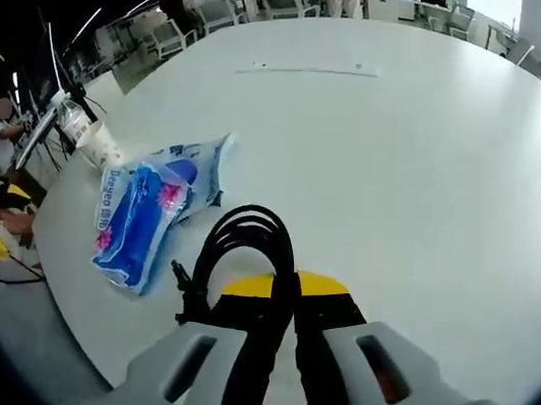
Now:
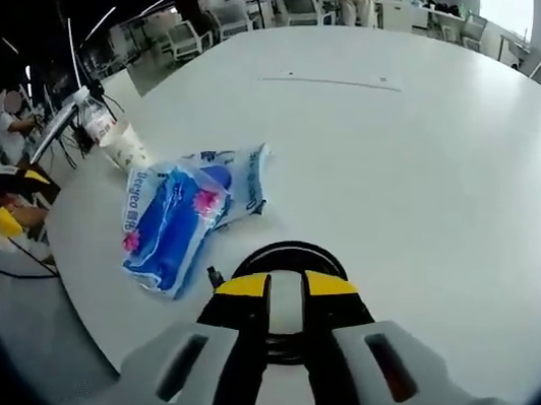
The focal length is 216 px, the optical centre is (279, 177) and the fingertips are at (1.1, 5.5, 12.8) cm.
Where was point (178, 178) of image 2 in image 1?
[142, 173]
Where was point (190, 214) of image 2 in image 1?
[154, 209]
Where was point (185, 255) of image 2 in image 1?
[149, 249]
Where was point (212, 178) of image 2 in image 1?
[174, 172]
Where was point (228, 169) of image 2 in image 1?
[194, 162]
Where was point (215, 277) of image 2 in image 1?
[178, 270]
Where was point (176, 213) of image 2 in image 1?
[141, 208]
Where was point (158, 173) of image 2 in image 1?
[129, 170]
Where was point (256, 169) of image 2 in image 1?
[217, 160]
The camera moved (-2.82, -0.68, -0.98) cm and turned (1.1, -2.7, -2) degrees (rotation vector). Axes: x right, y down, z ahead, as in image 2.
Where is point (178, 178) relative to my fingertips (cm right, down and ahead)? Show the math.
Same point in image 1: (142, 173)
Lens distortion: too large to triangulate
Depth by eye ≈ 21.2 cm
Right of the camera ≈ -10.8 cm
Down from the camera ≈ 0.1 cm
Offset = (right, down, depth) - fingertips = (-10.8, 0.1, 21.2) - (1.1, 5.5, 12.8) = (-11.9, -5.4, 8.4) cm
Between the fingers? no
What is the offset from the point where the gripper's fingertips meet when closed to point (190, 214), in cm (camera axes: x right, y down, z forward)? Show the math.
Same point in image 1: (154, 209)
Lens distortion: too large to triangulate
Depth by eye ≈ 20.4 cm
Right of the camera ≈ -9.1 cm
Down from the camera ≈ 3.8 cm
Offset = (right, down, depth) - fingertips = (-9.1, 3.8, 20.4) - (1.1, 5.5, 12.8) = (-10.2, -1.7, 7.6) cm
Between the fingers? no
